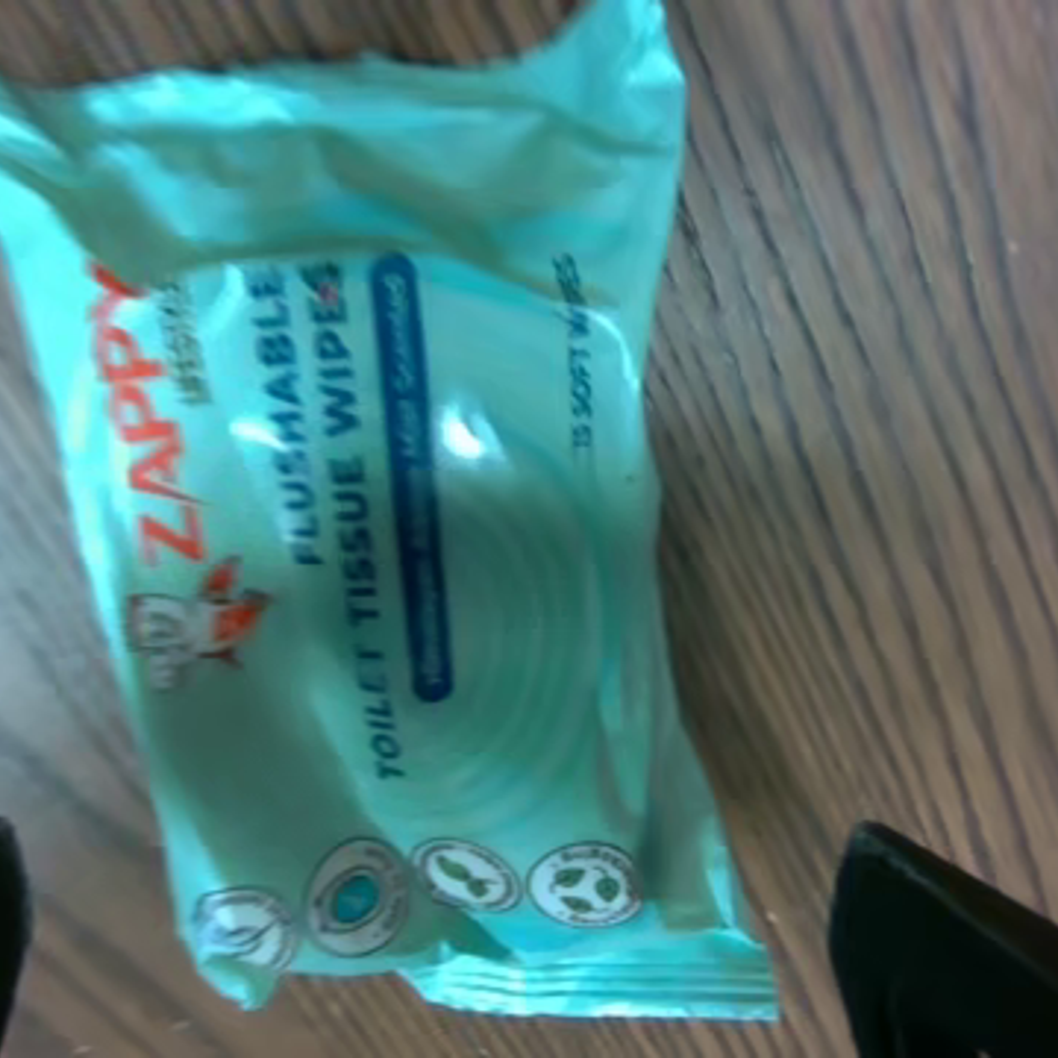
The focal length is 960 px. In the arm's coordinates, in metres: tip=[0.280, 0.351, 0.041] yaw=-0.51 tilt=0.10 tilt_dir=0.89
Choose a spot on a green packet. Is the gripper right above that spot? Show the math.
Green packet: pixel (330, 251)
Where the gripper would land: (420, 769)
Offset right in the picture ≈ -0.009 m
Offset up in the picture ≈ 0.059 m
Picture right, in the arm's axes = (cos(yaw), sin(yaw)) = (cos(-0.51), sin(-0.51)) = (0.873, -0.488)
Picture up, in the arm's axes = (-sin(yaw), cos(yaw)) = (0.488, 0.873)
Move = offset right × picture right + offset up × picture up = -0.009 × (0.873, -0.488) + 0.059 × (0.488, 0.873) = (0.021, 0.056) m
New position = tip + move = (0.280, 0.351) + (0.021, 0.056) = (0.301, 0.407) m
Distance to move = √(0.021² + 0.056²) = 0.060 m
Lined up (within 0.02 m)? 0.060 ≥ 0.02, so no
